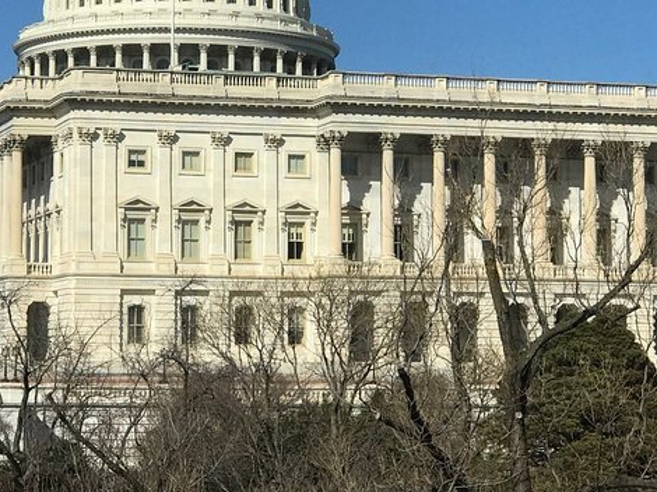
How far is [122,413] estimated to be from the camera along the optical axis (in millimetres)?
67555

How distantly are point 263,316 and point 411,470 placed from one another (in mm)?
40608

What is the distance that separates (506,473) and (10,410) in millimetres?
50127

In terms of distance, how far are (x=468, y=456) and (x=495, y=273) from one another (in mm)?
2275

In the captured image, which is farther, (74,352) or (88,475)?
(74,352)

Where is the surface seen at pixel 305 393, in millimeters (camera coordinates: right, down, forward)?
(-639, 4051, 63957)

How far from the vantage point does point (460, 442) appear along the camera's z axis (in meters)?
30.8

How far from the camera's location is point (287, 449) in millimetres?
57819

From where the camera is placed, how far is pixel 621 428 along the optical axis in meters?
49.0

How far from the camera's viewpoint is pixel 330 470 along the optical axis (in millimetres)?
40397

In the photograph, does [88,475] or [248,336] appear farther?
[248,336]

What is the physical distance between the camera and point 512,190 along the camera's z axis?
37.1 m

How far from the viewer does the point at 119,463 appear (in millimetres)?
29581

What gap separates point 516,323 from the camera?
32.1 m

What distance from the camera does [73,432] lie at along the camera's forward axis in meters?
29.6

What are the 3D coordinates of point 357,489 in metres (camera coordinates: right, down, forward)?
(0.43, 3.71, 35.55)

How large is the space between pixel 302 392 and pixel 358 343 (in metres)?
14.7

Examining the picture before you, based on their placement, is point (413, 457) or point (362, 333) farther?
point (362, 333)

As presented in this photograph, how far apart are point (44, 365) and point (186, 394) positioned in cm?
768

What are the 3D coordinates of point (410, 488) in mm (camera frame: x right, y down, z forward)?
(1196, 3560, 34325)

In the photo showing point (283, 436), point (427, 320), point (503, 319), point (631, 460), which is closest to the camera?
point (503, 319)

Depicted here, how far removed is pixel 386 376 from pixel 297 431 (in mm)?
5294

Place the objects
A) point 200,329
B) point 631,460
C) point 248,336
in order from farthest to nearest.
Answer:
point 200,329 → point 248,336 → point 631,460
